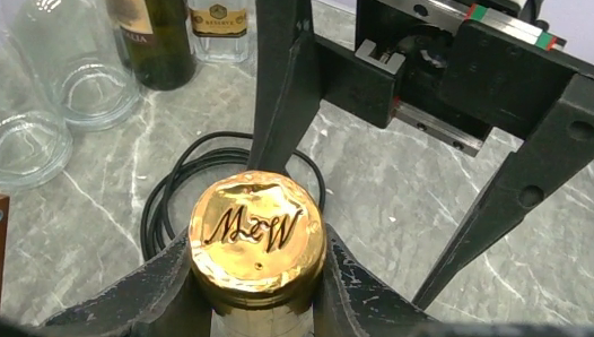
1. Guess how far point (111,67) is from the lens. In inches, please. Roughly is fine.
It's 20 in away.
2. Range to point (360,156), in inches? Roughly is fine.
Somewhere near 20 in.
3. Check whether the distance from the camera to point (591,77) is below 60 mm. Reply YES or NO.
NO.
